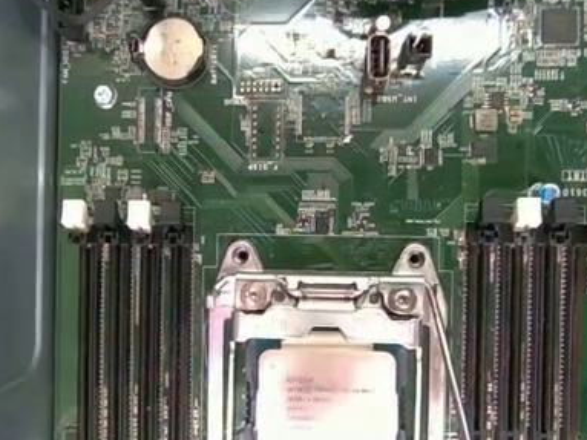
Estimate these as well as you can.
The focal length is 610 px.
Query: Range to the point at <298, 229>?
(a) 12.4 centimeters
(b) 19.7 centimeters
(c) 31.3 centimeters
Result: (b)
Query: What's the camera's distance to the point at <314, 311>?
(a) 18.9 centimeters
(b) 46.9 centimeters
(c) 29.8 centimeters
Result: (a)
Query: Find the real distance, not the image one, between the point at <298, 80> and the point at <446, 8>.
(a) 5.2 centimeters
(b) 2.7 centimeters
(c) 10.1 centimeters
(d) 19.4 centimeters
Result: (a)
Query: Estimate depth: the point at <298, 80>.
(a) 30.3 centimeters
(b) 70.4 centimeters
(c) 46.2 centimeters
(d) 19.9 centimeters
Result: (d)
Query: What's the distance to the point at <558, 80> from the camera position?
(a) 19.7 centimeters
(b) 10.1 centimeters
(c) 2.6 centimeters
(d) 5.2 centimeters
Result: (a)
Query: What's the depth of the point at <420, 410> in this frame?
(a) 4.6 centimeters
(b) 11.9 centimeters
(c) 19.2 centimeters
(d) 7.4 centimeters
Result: (c)
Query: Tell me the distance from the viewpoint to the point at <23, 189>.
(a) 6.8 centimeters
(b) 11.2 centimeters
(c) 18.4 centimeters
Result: (c)
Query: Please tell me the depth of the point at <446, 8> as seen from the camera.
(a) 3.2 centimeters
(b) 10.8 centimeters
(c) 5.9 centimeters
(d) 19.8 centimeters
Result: (d)
